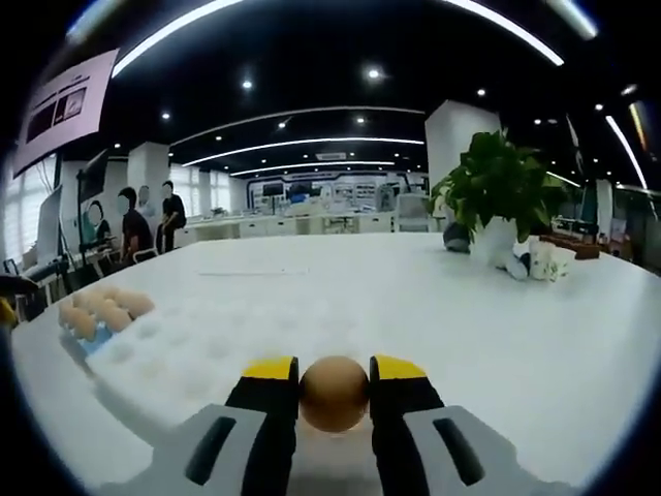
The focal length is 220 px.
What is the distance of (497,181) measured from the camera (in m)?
0.350

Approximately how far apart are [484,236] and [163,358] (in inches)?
24.71

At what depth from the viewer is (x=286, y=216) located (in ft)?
9.115

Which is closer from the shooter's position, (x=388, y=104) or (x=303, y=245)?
(x=303, y=245)

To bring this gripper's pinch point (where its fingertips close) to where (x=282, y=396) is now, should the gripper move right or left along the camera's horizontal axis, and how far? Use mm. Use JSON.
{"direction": "left", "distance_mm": 31}

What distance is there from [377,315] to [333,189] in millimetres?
5151

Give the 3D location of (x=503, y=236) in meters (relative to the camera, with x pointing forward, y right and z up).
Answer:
(0.410, 0.409, 0.048)

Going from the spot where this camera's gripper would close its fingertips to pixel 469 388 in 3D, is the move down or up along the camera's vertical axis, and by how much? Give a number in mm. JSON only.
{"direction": "down", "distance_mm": 59}

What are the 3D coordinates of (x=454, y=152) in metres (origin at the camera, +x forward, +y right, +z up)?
(2.609, 1.791, 1.538)

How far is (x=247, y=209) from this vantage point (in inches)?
217.07

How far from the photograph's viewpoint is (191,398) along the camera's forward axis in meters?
0.107

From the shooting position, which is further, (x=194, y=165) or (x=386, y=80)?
(x=194, y=165)

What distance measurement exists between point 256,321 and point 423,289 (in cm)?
27.7

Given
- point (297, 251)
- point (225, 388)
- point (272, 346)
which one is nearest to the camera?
point (225, 388)

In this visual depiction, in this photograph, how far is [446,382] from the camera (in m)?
0.149

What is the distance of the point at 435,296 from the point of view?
325 mm

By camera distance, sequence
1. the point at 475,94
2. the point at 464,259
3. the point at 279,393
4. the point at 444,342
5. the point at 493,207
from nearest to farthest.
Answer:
the point at 279,393
the point at 444,342
the point at 493,207
the point at 464,259
the point at 475,94

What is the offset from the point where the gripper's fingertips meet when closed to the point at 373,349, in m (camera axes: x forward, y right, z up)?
(0.084, 0.030, -0.043)

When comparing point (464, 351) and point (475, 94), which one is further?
point (475, 94)

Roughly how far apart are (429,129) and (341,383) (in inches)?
169.23

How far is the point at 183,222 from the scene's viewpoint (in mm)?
3006

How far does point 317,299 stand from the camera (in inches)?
13.42

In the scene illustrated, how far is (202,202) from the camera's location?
16.720ft

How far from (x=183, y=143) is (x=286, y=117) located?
260.8cm

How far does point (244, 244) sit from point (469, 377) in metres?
0.910

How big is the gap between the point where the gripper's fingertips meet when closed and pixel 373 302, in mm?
201

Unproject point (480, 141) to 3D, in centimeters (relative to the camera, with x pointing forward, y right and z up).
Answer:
(36.9, 34.0, 26.7)
